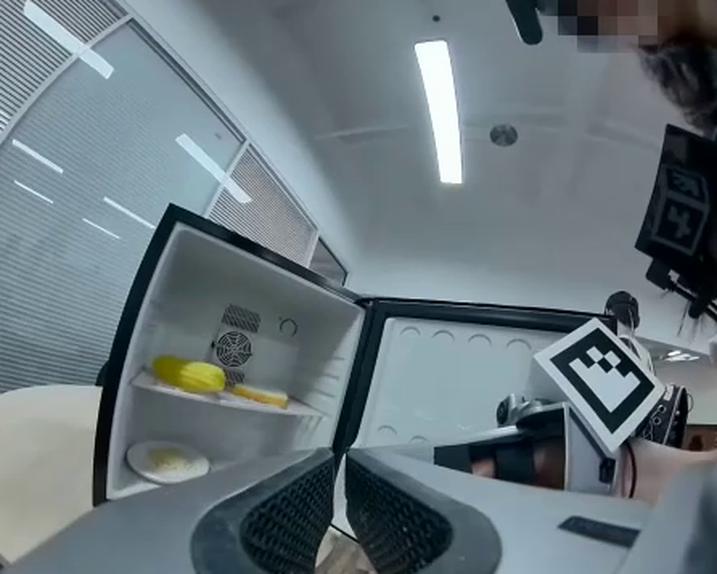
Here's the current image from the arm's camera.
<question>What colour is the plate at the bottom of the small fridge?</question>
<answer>White</answer>
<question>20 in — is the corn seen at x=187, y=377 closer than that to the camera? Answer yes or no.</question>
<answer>Yes</answer>
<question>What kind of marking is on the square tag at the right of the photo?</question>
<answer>A black and white blocky marker pattern</answer>
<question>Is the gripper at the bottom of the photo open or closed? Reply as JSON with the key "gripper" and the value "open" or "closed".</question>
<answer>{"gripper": "closed"}</answer>
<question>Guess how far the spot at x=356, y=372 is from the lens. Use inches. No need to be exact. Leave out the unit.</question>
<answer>17</answer>
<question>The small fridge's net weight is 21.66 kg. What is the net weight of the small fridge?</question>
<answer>21.66 kg</answer>
